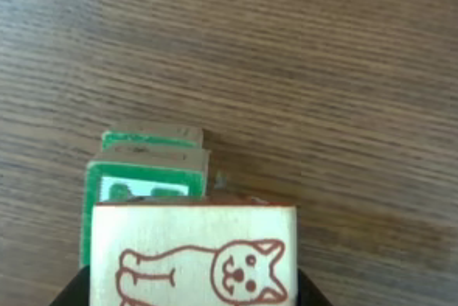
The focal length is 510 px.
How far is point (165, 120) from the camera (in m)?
0.188
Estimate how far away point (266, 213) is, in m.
0.080
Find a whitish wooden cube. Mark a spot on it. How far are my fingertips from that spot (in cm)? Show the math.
Where the fingertips would meet: pixel (196, 292), depth ≈ 9.5 cm
Whitish wooden cube: pixel (193, 261), depth ≈ 7.9 cm
Ahead = object depth - fingertip depth = 7.9 - 9.5 = -1.6 cm
Right of the fingertips ≈ 0.0 cm
Down from the fingertips ≈ -1.1 cm
Distance = sqrt(ahead^2 + right^2 + down^2) = sqrt((-1.6)^2 + 0.0^2 + (-1.1)^2) = 1.9 cm
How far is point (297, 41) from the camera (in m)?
0.181
